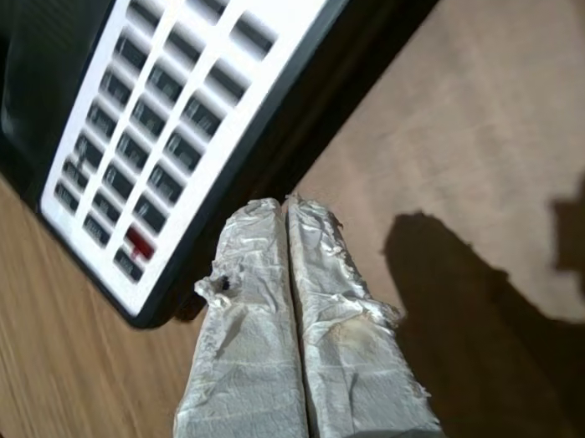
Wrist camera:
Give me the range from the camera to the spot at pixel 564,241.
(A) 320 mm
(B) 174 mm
B
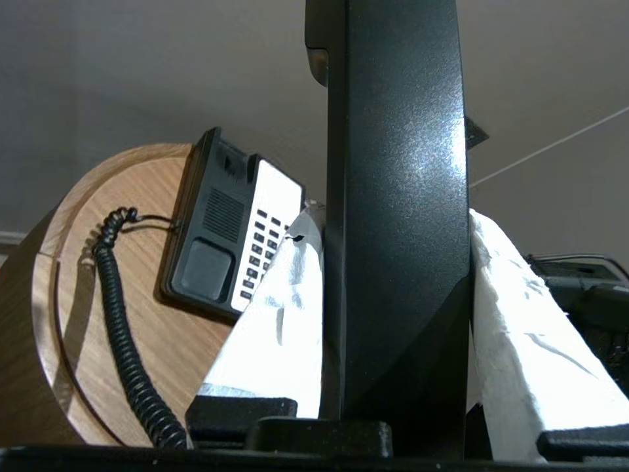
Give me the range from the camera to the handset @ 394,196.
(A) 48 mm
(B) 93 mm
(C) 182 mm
B
